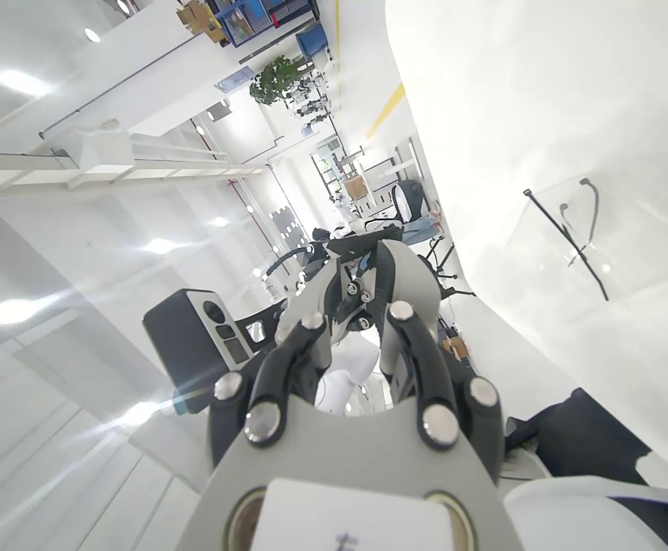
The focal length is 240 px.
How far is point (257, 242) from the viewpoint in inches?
254.40

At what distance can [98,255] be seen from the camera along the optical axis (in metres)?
3.956

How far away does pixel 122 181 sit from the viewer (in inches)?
182.46

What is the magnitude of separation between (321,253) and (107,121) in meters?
6.350

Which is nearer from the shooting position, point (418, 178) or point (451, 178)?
point (451, 178)

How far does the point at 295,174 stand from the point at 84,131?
157.67 inches

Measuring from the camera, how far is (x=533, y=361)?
2.051m

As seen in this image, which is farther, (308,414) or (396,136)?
(396,136)

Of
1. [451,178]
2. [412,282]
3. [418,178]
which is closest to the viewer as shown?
[412,282]

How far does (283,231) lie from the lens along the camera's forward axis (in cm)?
688.1

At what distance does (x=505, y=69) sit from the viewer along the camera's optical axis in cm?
21.6

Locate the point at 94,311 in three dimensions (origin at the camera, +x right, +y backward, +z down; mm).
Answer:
(-4051, -3622, 845)

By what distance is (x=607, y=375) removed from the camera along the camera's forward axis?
0.811 ft

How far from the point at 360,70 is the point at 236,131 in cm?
456.8

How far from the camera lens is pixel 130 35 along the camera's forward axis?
3791 millimetres

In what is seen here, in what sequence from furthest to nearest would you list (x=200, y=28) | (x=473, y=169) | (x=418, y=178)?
(x=200, y=28) > (x=418, y=178) > (x=473, y=169)

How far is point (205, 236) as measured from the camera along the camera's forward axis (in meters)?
5.437

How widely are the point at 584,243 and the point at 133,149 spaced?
22.024ft

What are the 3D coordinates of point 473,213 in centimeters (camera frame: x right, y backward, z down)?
(20.0, -38.8, -7.4)

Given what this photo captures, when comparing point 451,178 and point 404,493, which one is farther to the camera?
point 451,178

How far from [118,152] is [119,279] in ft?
7.582

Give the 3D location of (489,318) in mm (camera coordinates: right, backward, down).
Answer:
(1553, -2651, 699)

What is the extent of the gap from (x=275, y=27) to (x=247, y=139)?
2.928 meters
